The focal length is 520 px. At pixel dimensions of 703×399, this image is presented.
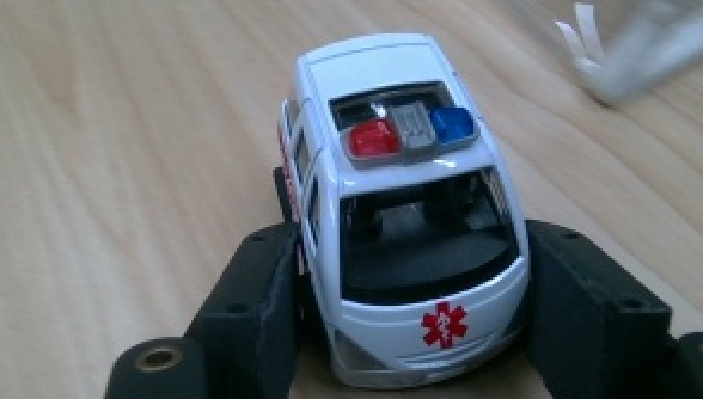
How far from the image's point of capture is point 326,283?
3.08 inches

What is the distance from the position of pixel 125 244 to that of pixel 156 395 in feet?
0.234

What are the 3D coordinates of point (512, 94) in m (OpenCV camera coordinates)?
(0.045, -0.029, 0.145)

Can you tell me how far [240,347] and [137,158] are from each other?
0.085 meters

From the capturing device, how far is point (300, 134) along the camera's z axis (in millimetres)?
91

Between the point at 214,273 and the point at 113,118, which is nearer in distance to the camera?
the point at 214,273

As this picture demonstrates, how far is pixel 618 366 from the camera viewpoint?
6.6 centimetres

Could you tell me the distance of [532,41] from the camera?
6.15 inches

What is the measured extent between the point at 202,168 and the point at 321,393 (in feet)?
0.212

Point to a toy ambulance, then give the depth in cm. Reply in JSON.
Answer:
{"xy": [400, 204], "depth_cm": 8.5}

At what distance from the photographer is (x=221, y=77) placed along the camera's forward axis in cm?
15.1

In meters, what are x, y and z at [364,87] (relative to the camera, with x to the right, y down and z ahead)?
(0.002, -0.019, 0.088)

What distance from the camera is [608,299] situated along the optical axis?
0.067 m

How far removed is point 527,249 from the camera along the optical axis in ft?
0.270

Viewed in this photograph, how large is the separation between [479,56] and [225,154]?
7.8cm

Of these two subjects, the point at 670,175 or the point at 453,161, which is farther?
the point at 670,175

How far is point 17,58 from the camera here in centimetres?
15.8

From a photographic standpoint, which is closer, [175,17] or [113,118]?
[113,118]
